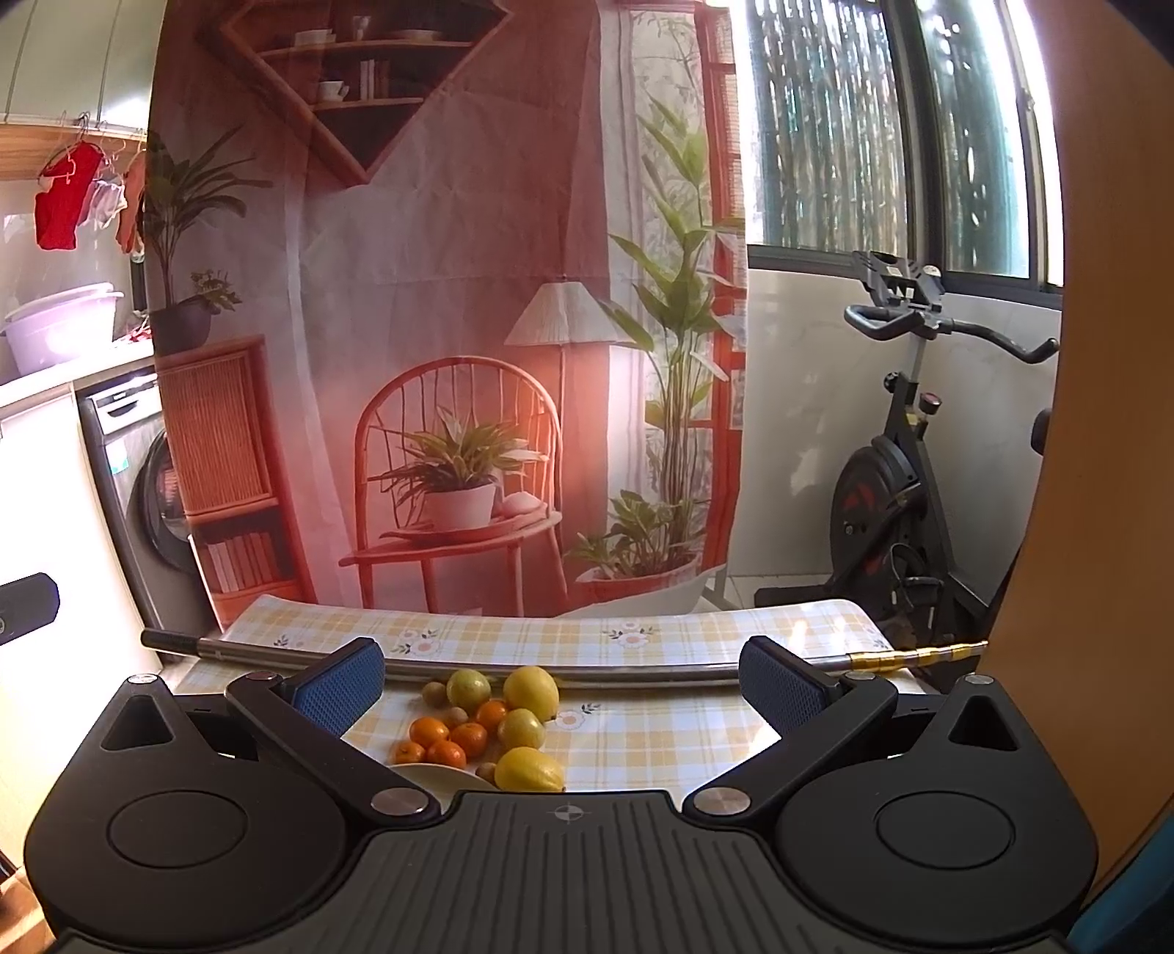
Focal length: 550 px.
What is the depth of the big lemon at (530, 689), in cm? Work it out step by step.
True span ≈ 5.8 cm
Edges: (506, 680), (559, 701)
Span in the image = √((559 - 506)² + (701 - 680)²) = 57 px
Distance = focal length · true span / span in the image = 550 · 5.8 / 57 = 56.0 cm
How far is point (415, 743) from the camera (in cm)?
48.8
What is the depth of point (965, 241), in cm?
118.0
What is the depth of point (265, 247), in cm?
72.6
